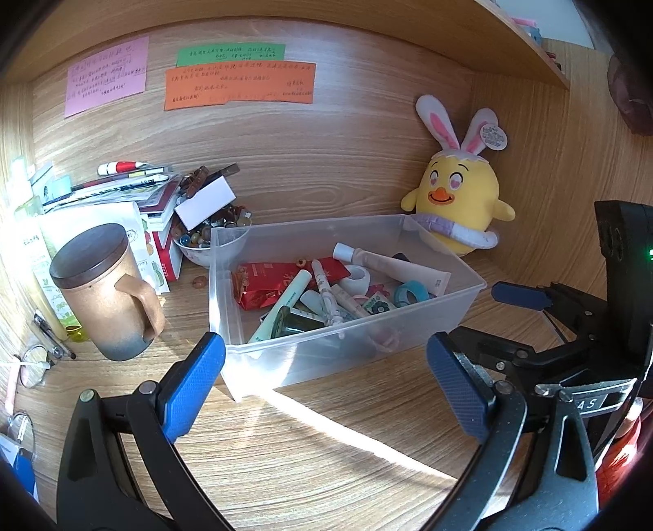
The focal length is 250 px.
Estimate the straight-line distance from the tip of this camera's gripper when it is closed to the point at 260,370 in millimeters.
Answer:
74

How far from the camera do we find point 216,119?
10.89 inches

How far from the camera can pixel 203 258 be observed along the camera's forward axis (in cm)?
28.0

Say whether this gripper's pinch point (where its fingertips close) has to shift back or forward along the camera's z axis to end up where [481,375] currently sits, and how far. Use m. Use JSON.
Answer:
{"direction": "back", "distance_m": 0.059}

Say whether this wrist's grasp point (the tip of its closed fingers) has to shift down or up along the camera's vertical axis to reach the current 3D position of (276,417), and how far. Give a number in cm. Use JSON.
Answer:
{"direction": "down", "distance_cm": 9.0}

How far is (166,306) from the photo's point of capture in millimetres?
255

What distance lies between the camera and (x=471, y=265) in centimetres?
38.9

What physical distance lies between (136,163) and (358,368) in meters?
0.37

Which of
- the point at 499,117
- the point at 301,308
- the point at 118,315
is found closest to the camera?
the point at 118,315

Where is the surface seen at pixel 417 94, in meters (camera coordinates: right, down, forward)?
(0.156, -0.293, 0.342)

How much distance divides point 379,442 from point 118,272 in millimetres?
253

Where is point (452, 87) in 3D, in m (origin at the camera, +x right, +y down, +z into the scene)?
(0.238, -0.335, 0.344)

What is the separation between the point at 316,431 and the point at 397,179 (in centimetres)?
41.7

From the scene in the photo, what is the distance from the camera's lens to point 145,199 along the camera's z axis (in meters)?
0.19

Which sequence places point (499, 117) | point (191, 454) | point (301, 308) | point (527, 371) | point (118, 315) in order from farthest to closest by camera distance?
point (499, 117), point (301, 308), point (118, 315), point (191, 454), point (527, 371)

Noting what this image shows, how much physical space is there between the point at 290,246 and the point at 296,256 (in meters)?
0.02

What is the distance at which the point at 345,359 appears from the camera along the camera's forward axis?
7.97 inches

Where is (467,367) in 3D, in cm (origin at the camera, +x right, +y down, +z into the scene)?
(5.2, 3.8, 7.7)

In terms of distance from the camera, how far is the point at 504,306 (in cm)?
30.8

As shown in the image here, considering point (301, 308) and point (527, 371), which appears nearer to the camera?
point (527, 371)

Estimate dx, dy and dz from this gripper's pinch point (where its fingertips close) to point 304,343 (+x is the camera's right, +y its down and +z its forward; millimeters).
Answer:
(-15, 18, 31)

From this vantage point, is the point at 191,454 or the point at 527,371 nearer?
the point at 527,371

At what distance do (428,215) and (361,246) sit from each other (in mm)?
119

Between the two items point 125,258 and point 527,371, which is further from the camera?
point 125,258

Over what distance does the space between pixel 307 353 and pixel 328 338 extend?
0.069 ft

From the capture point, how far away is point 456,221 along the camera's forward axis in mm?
338

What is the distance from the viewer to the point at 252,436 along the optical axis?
0.16 metres
